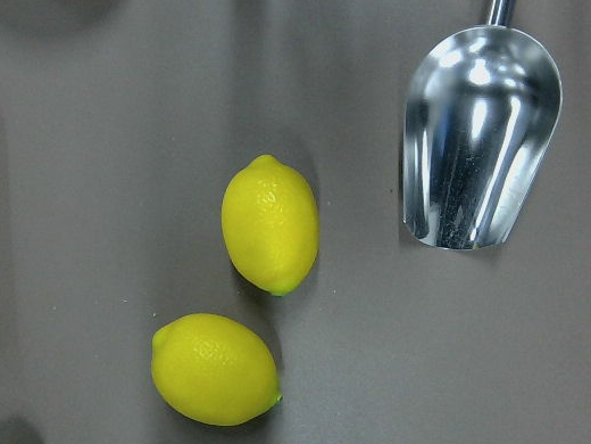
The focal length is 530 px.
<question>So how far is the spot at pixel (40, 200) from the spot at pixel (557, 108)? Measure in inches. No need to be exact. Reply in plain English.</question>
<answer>Somewhere around 15 in.</answer>
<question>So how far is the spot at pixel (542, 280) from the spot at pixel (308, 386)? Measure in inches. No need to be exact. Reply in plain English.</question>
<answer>Somewhere around 7 in.</answer>
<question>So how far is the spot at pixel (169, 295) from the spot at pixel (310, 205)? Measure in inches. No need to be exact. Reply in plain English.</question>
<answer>Somewhere around 5 in.</answer>
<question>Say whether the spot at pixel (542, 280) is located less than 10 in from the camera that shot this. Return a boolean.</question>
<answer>false</answer>
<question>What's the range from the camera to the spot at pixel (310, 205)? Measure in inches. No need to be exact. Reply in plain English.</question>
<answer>Estimated at 13 in.</answer>
